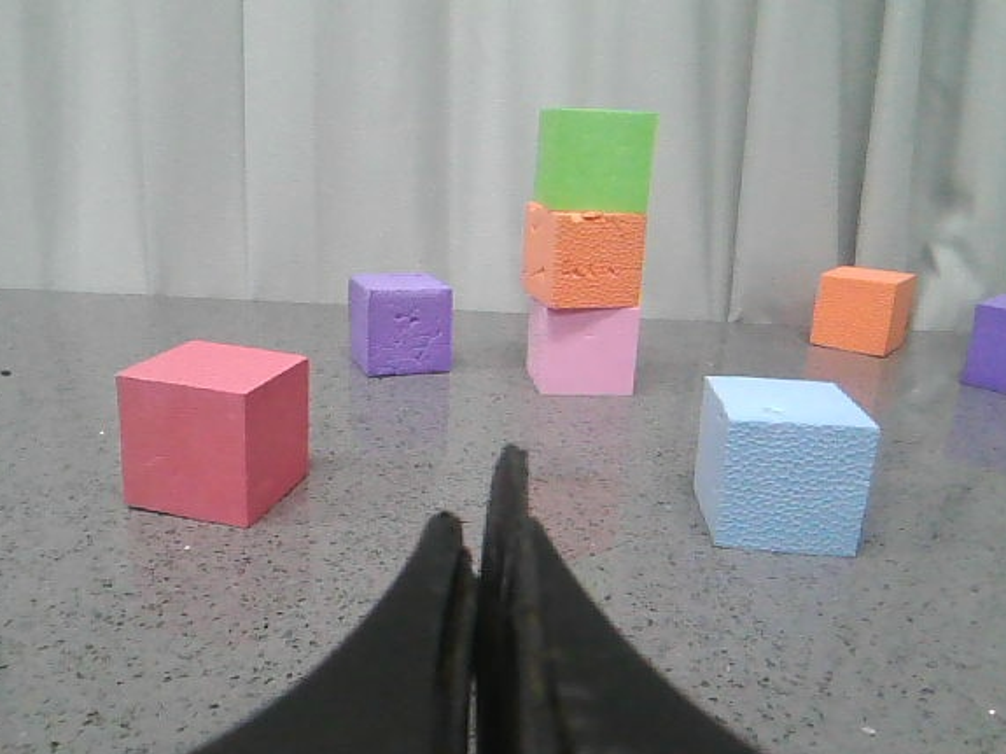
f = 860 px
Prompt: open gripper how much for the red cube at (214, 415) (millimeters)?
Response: 80mm.

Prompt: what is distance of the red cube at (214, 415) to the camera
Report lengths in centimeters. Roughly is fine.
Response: 35cm.

